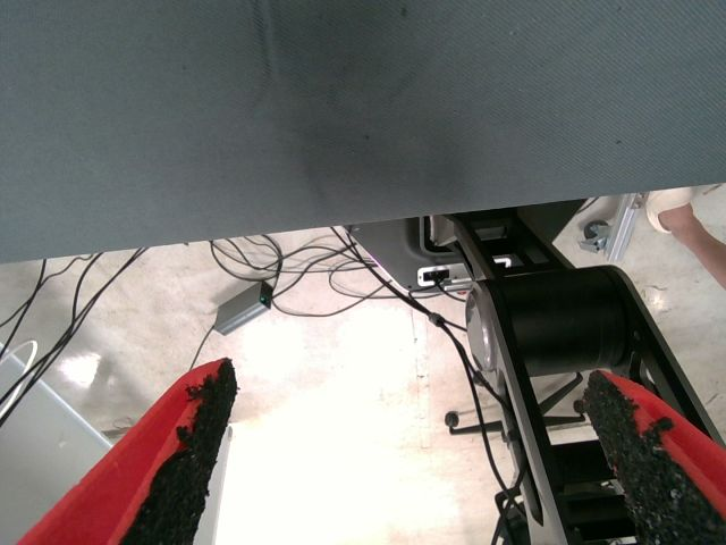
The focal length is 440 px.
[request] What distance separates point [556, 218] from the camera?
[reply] The estimated depth of point [556, 218] from the camera is 35.6 in.
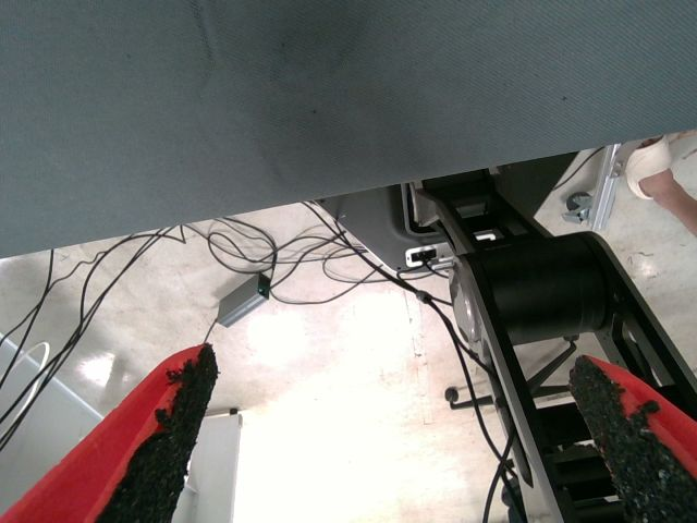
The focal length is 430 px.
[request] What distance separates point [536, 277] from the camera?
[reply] The estimated depth of point [536, 277] from the camera is 18.6 in.
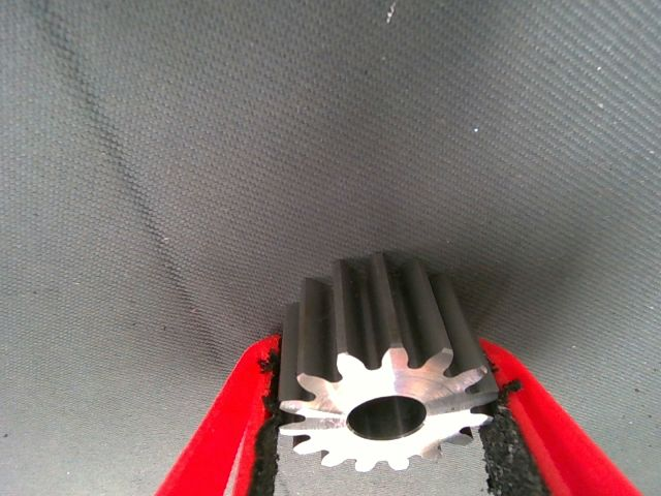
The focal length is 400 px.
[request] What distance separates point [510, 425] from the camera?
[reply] The estimated depth of point [510, 425] from the camera is 2.8 in.
